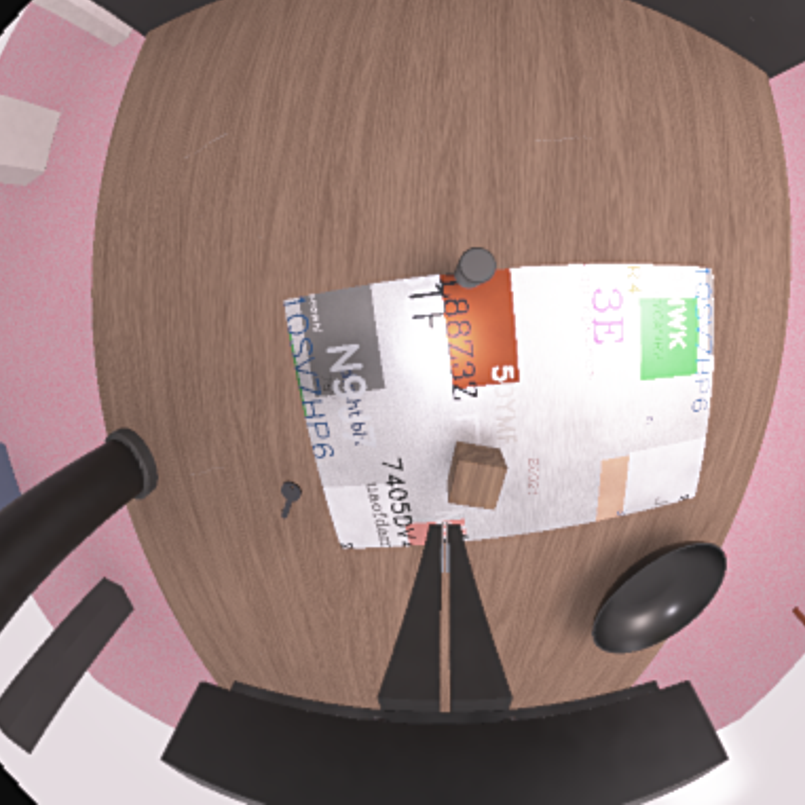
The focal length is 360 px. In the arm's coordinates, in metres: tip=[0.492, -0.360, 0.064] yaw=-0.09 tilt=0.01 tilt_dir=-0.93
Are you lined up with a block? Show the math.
Block: pixel (476, 476)
Going straight down, the gripper lands at: (443, 430)
Error right in the image ≈ 0.025 m
Error up in the image ≈ -0.023 m
Image right, in the arm's axes = (cos(yaw), sin(yaw)) = (cos(-0.09), sin(-0.09)) = (0.996, -0.090)
Image up, in the arm's axes = (-sin(yaw), cos(yaw)) = (0.090, 0.996)
Move = error right * image right + error up * image up = 0.025 * (0.996, -0.090) + (-0.023) * (0.090, 0.996) = (0.023, -0.025) m
Target = tip + move = (0.492, -0.360) + (0.023, -0.025) = (0.515, -0.385) m
Length of the move = sqrt(0.023^2 + (-0.025)^2) = 0.034 m
Lined up (within 0.02 m)? 0.034 >= 0.02, so no
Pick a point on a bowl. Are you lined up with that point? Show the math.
Bowl: pixel (658, 596)
Going straight down, the gripper lands at: (443, 430)
Error right in the image ≈ 0.291 m
Error up in the image ≈ -0.254 m
Image right, in the arm's axes = (cos(yaw), sin(yaw)) = (cos(-0.09), sin(-0.09)) = (0.996, -0.090)
Image up, in the arm's axes = (-sin(yaw), cos(yaw)) = (0.090, 0.996)
Move = error right * image right + error up * image up = 0.291 * (0.996, -0.090) + (-0.254) * (0.090, 0.996) = (0.267, -0.279) m
Target = tip + move = (0.492, -0.360) + (0.267, -0.279) = (0.759, -0.639) m
Length of the move = sqrt(0.267^2 + (-0.279)^2) = 0.386 m
Lined up (within 0.02 m)? 0.386 >= 0.02, so no
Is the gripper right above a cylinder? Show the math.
Cylinder: pixel (474, 267)
Going straight down, the gripper lands at: (443, 430)
Error right in the image ≈ 0.018 m
Error up in the image ≈ 0.130 m
Image right, in the arm's axes = (cos(yaw), sin(yaw)) = (cos(-0.09), sin(-0.09)) = (0.996, -0.090)
Image up, in the arm's axes = (-sin(yaw), cos(yaw)) = (0.090, 0.996)
Move = error right * image right + error up * image up = 0.018 * (0.996, -0.090) + 0.130 * (0.090, 0.996) = (0.030, 0.128) m
Target = tip + move = (0.492, -0.360) + (0.030, 0.128) = (0.522, -0.232) m
Length of the move = sqrt(0.030^2 + 0.128^2) = 0.131 m
Lined up (within 0.02 m)? 0.131 >= 0.02, so no
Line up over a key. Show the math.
Key: pixel (290, 497)
Going straight down, the gripper lands at: (443, 430)
Error right in the image ≈ -0.153 m
Error up in the image ≈ -0.070 m
Image right, in the arm's axes = (cos(yaw), sin(yaw)) = (cos(-0.09), sin(-0.09)) = (0.996, -0.090)
Image up, in the arm's axes = (-sin(yaw), cos(yaw)) = (0.090, 0.996)
Move = error right * image right + error up * image up = -0.153 * (0.996, -0.090) + (-0.070) * (0.090, 0.996) = (-0.159, -0.056) m
Target = tip + move = (0.492, -0.360) + (-0.159, -0.056) = (0.333, -0.416) m
Length of the move = sqrt((-0.159)^2 + (-0.056)^2) = 0.169 m
Lined up already (within 0.02 m)? 0.169 >= 0.02, so no
